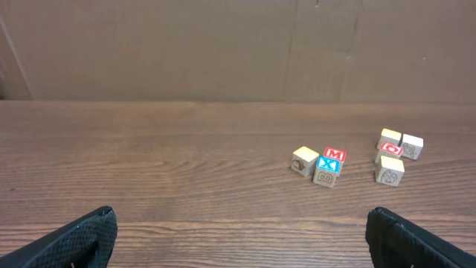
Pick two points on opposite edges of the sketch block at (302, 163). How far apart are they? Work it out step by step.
True size ≈ 3.9 cm
Edges: (298, 172), (309, 149)
Size in pixels = √((309 − 298)² + (172 − 149)²) = 25 px
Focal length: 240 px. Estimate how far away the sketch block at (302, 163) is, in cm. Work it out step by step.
Depth = focal length × true size / size in pixels = 240 × 3.9 / 25 = 37.4 cm
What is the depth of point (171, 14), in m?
0.527
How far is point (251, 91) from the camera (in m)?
0.616
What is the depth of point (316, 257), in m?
0.260
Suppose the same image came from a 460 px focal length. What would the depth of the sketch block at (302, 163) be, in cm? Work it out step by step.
Depth = focal length × true size / size in pixels = 460 × 3.9 / 25 = 71.8 cm
